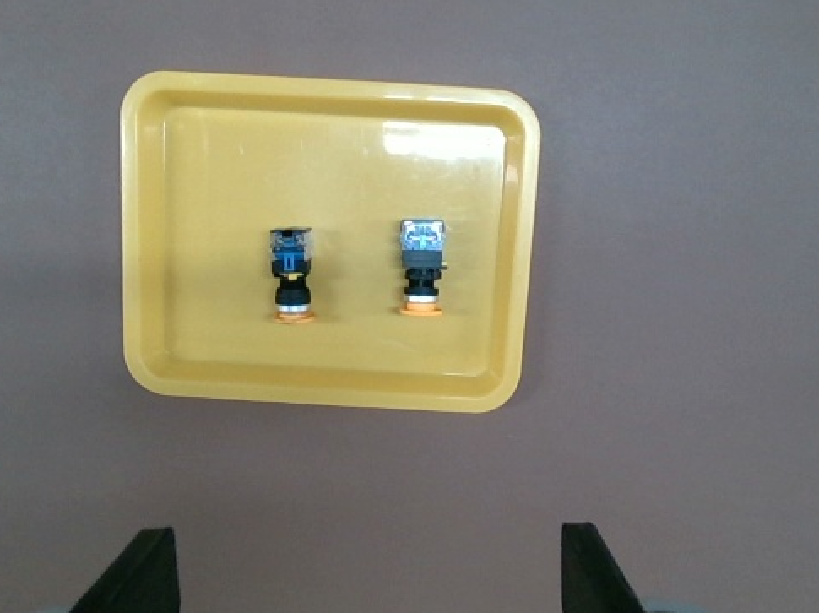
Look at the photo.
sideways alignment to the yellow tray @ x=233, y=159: left 134 millimeters
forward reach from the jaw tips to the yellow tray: 398 millimeters
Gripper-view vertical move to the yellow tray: up
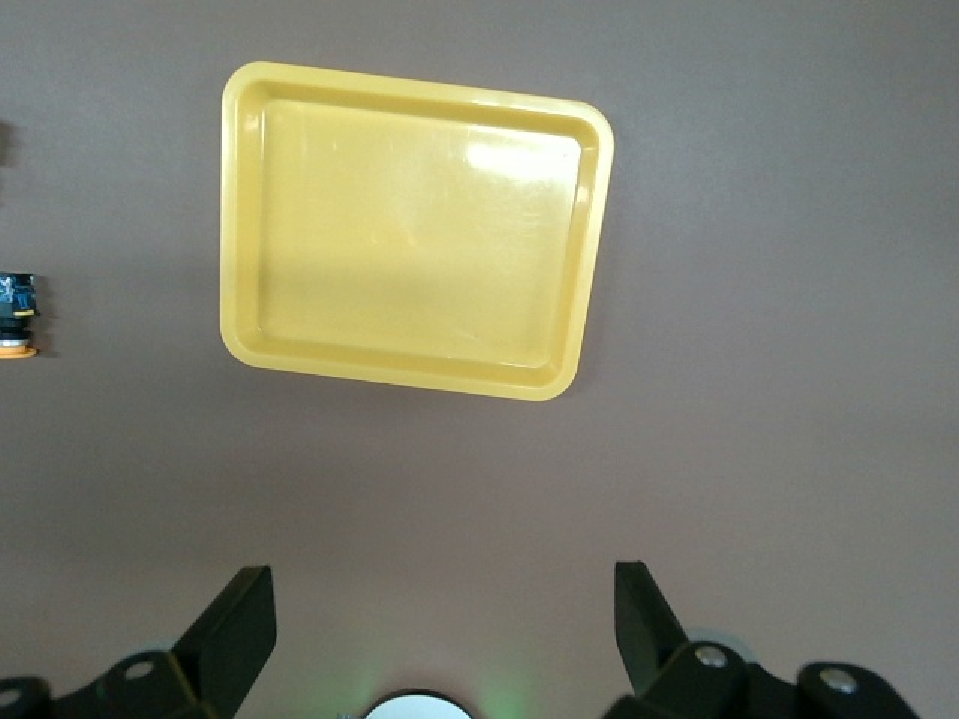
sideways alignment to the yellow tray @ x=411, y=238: left 51 millimeters
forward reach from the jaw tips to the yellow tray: 385 millimeters
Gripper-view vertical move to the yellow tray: up
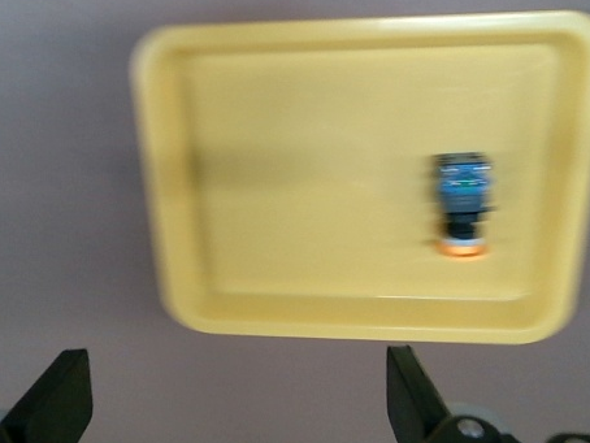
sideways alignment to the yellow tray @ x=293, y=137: right 30 millimeters
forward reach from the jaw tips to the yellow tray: 248 millimeters
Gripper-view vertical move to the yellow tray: up
